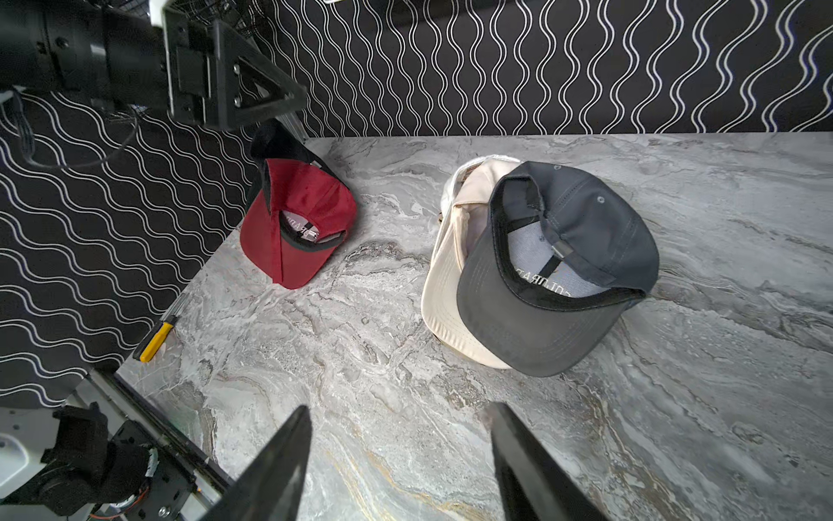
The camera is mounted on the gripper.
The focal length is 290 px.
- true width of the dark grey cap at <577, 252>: 23.3 centimetres
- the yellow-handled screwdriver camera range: 56.5 centimetres
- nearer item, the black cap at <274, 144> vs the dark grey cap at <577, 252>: The dark grey cap
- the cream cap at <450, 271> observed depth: 37.2 centimetres
